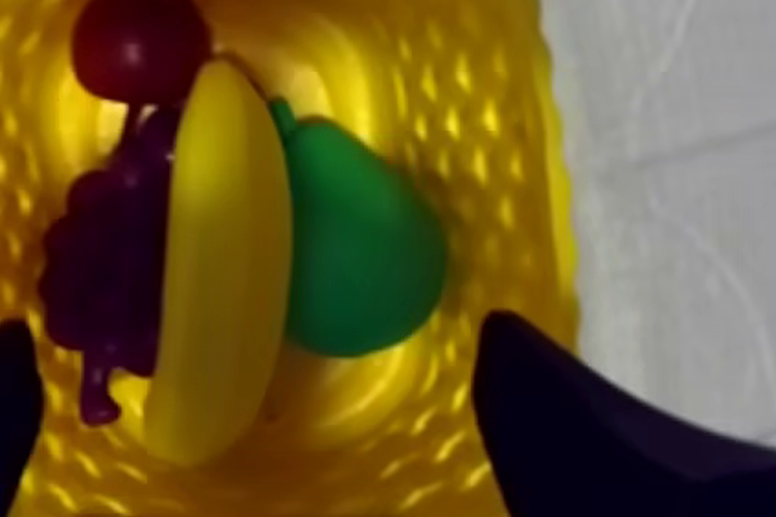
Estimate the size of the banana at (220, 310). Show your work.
Actual size ≈ 12.2 cm
Edge pixels: (202, 462), (248, 82)
Size in the image = √((248 - 202)² + (462 - 82)²) = 383 px
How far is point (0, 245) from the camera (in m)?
0.22
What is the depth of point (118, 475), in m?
0.23
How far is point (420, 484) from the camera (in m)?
0.23
